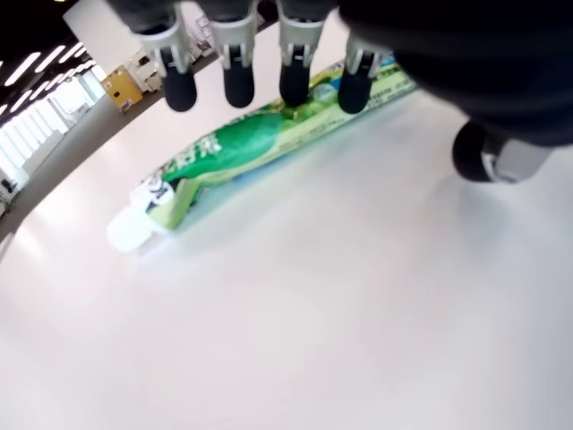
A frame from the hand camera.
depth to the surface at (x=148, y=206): 6 inches
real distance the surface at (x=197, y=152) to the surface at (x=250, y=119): 1 inch
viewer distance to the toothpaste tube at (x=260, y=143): 6 inches
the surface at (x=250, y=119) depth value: 6 inches
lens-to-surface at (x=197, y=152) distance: 6 inches
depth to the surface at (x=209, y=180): 6 inches
